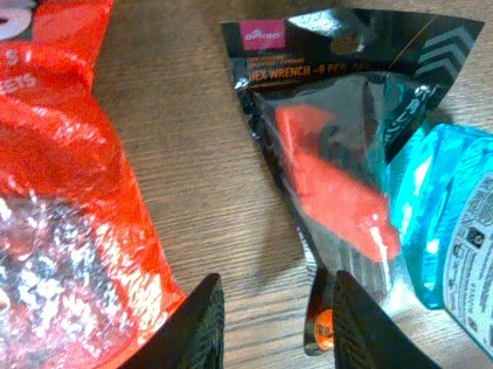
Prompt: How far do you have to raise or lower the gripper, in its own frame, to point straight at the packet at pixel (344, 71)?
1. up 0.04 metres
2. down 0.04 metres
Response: 1

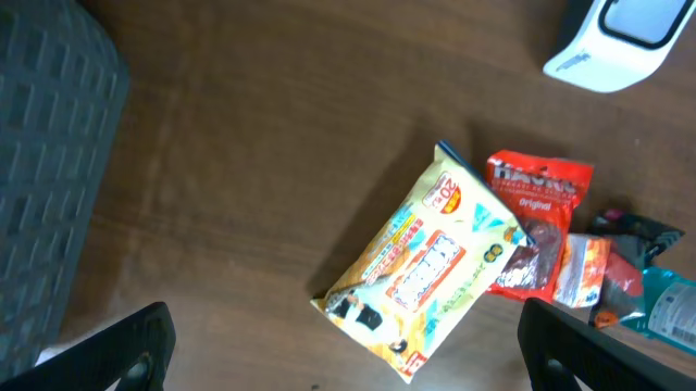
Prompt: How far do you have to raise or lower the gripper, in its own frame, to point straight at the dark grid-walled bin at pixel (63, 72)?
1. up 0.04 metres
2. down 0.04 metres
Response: 1

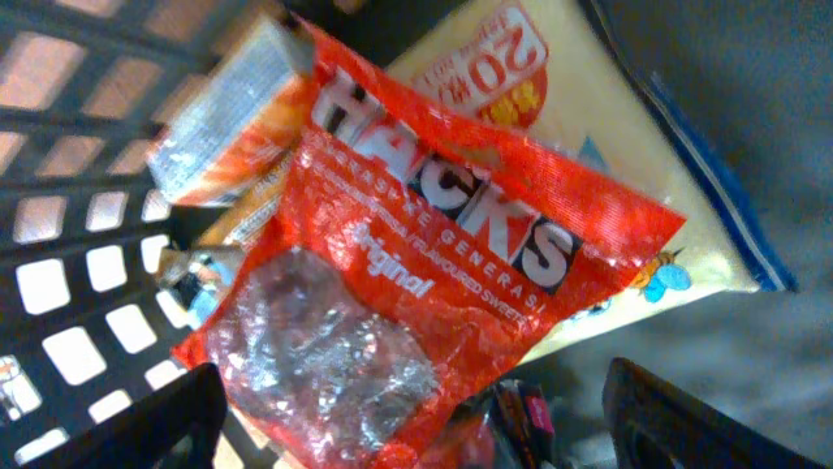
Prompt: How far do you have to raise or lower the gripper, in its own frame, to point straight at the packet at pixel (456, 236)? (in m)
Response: up 0.02 metres

